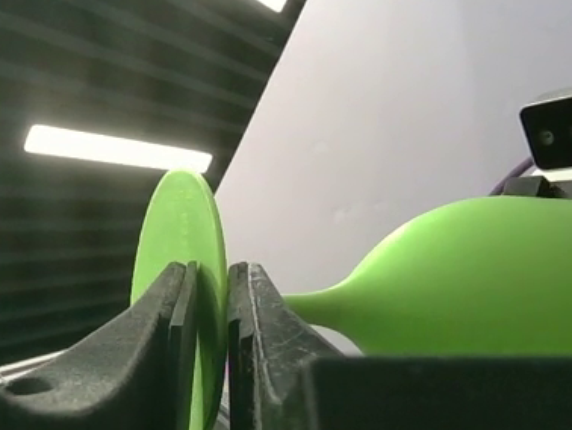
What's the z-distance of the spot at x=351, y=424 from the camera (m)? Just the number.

0.04

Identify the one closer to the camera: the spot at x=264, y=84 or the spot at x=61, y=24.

spot at x=61, y=24

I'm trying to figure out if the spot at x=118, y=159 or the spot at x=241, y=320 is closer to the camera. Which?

spot at x=241, y=320

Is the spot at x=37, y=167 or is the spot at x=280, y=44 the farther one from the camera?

spot at x=280, y=44

